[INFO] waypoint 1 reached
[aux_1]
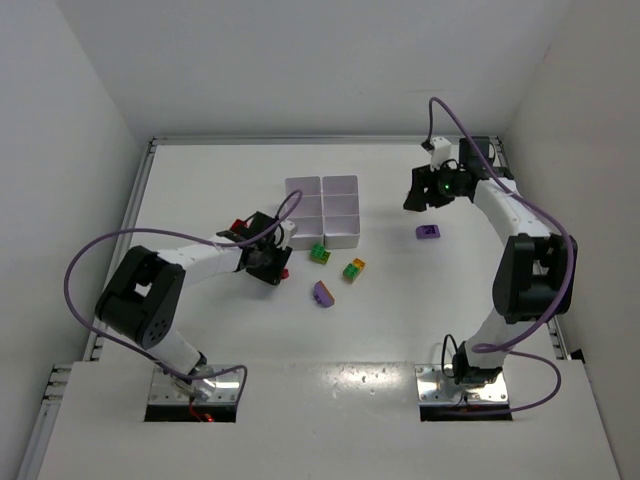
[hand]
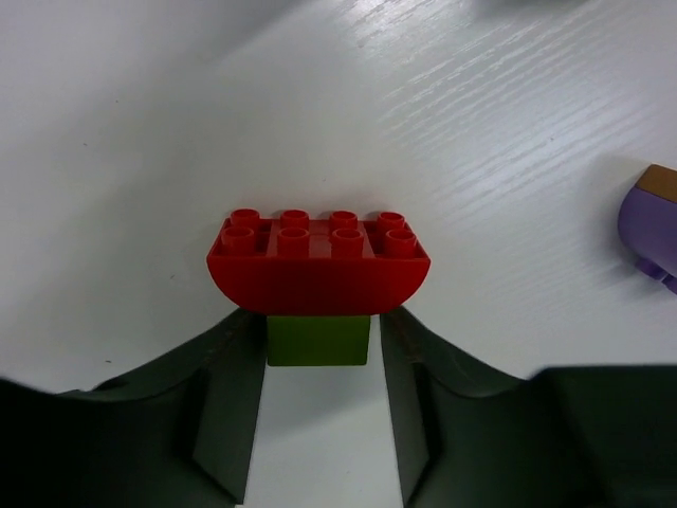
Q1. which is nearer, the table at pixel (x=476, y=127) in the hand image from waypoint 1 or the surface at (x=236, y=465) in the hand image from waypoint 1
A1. The surface at (x=236, y=465) in the hand image from waypoint 1.

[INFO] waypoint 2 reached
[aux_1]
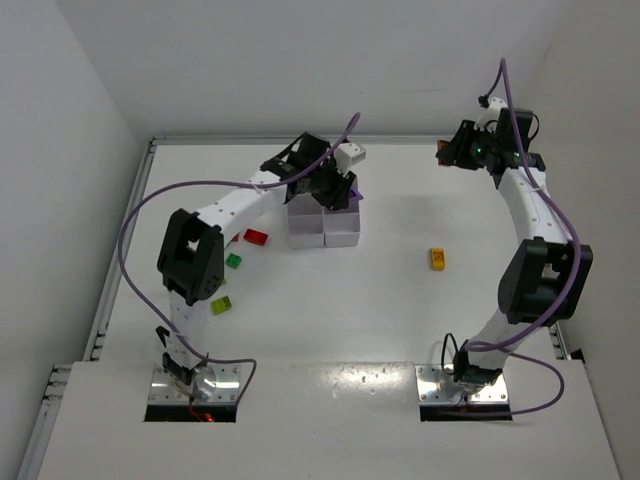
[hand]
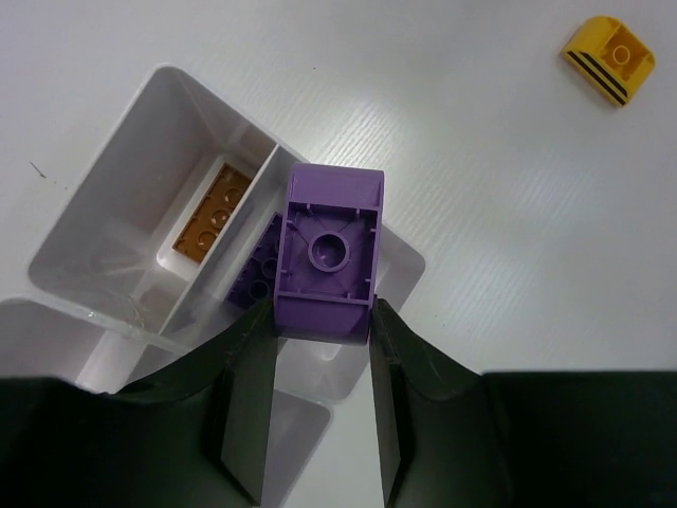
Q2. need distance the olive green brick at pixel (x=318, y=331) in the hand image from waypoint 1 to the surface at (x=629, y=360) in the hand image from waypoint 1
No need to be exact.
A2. ~15 cm.

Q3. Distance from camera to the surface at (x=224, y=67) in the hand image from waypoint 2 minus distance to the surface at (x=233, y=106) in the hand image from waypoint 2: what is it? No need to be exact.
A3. ~12 cm.

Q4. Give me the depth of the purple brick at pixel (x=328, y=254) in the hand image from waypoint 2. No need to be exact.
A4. ~14 cm.

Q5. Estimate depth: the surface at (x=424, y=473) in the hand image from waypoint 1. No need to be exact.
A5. ~7 cm.

